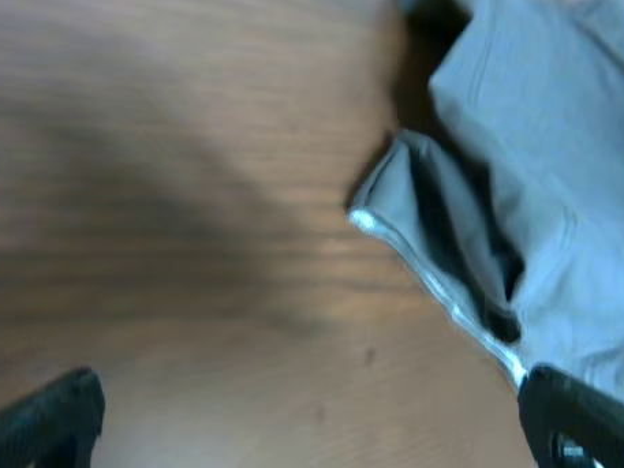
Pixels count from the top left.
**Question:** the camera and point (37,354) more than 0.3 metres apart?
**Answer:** no

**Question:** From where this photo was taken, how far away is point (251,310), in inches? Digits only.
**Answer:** 7.7

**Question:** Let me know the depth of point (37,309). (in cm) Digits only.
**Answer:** 15.9

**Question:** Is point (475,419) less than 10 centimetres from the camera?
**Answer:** no

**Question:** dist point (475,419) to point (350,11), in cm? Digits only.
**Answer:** 25.9

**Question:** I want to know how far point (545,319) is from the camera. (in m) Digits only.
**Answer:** 0.255

